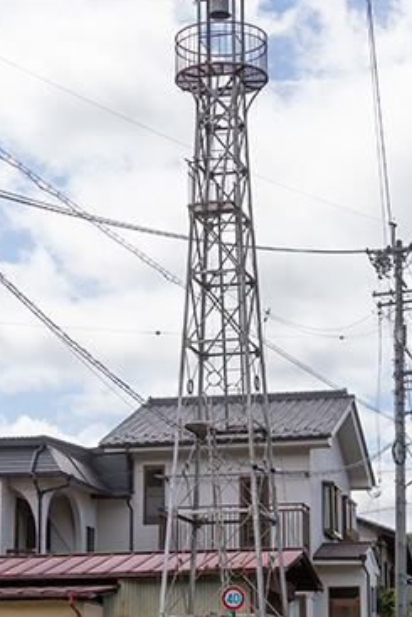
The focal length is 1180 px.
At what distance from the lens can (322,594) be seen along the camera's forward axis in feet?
105

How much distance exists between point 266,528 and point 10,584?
26.2 ft

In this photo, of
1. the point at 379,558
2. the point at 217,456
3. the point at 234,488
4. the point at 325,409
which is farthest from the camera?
the point at 379,558

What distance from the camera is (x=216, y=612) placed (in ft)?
75.5

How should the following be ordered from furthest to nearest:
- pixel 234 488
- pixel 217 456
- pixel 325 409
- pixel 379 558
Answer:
pixel 379 558 > pixel 325 409 > pixel 234 488 > pixel 217 456

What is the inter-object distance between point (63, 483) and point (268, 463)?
9.23m

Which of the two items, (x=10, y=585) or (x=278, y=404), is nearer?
(x=10, y=585)

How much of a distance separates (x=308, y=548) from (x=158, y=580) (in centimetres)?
802

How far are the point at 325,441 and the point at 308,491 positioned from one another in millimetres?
1423

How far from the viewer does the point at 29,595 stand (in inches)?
866

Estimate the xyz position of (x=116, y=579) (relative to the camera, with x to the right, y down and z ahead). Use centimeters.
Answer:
(-179, 544, 2364)

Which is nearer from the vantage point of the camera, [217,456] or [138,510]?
[217,456]

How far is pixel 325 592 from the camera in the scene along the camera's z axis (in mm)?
32075

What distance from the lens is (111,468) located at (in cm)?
3393

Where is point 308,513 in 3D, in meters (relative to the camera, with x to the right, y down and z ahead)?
(2.66, 5.32, 30.56)

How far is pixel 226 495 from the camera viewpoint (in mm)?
32189

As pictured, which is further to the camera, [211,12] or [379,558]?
[379,558]

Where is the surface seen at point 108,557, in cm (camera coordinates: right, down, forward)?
(-208, 531, 2509)

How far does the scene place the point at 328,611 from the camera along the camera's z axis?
1264 inches

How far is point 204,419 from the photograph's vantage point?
78.6ft

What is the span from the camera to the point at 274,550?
78.4 ft

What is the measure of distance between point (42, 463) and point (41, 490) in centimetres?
71

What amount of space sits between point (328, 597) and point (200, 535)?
4760 mm
